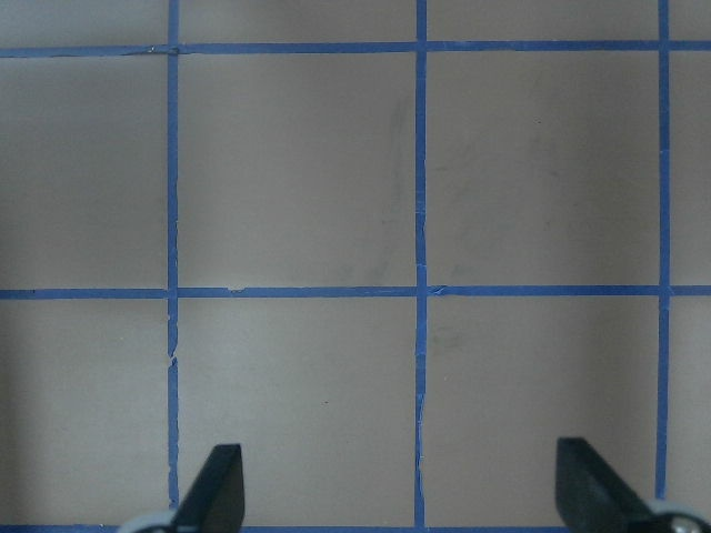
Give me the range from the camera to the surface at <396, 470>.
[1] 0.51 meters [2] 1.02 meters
1
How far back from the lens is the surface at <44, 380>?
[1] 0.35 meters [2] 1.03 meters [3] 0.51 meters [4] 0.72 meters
3
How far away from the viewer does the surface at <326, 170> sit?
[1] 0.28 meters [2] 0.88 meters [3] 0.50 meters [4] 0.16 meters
3
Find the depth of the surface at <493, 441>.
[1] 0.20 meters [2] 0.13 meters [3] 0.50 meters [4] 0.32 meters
3
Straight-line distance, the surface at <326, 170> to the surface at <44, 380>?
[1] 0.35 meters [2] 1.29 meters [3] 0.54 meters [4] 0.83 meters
1
